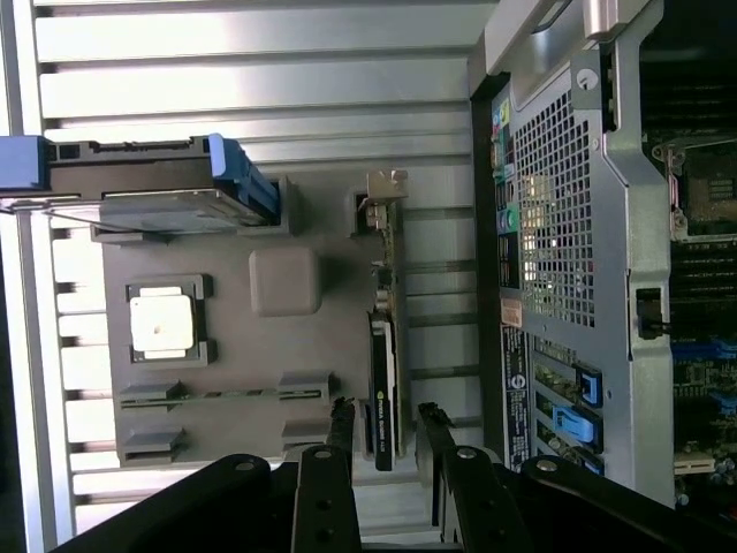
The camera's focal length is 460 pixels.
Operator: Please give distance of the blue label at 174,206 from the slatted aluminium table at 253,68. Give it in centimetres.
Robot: It's about 17.7 centimetres.
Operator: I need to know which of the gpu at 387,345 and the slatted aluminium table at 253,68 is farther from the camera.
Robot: The slatted aluminium table.
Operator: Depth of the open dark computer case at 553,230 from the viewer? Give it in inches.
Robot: The depth is 9.4 inches.
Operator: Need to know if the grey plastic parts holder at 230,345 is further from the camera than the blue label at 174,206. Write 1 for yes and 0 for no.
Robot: 1
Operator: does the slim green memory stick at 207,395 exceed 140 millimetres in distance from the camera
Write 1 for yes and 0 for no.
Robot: 1
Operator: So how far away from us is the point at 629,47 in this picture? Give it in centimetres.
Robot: Roughly 18.4 centimetres from the viewpoint.
